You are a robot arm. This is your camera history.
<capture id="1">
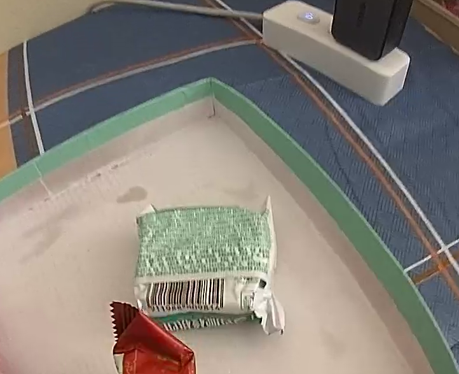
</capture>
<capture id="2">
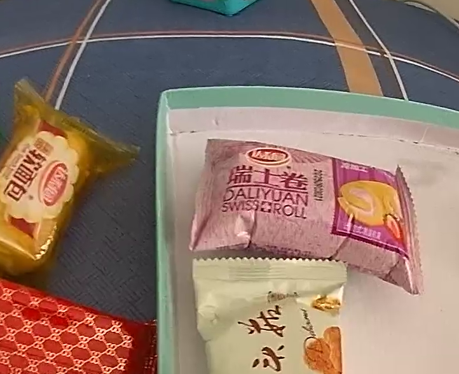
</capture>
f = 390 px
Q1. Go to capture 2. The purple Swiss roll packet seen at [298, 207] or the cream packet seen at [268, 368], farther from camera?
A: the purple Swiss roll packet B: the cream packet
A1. A

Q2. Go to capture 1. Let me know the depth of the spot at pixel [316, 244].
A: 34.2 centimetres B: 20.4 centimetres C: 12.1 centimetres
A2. B

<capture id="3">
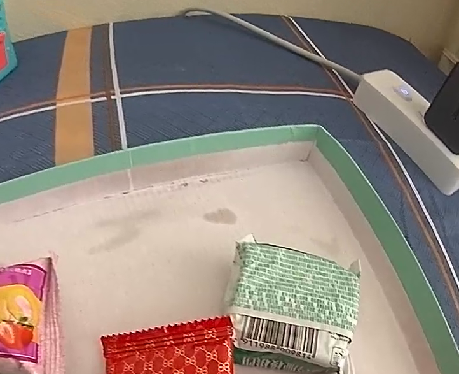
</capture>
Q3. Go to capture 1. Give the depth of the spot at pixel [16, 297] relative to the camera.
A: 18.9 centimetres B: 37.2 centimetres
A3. A

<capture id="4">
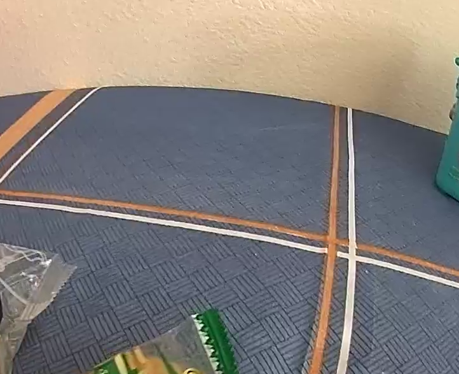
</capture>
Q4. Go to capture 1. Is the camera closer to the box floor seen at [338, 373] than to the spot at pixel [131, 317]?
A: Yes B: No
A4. B

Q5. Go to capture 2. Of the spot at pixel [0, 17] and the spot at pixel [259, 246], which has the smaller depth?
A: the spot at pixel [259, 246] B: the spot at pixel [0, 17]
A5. A

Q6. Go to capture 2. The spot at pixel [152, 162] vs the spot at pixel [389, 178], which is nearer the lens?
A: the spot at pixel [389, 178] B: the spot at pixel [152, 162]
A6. A

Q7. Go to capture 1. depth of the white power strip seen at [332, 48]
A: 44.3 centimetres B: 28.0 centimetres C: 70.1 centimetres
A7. B

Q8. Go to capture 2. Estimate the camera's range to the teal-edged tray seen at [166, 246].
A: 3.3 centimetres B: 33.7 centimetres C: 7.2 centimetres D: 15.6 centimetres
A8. D

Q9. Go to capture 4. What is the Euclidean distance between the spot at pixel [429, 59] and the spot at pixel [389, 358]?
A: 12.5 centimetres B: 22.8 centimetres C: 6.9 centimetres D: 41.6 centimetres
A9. B

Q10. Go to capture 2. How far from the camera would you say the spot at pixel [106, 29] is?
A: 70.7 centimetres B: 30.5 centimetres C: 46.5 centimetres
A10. B

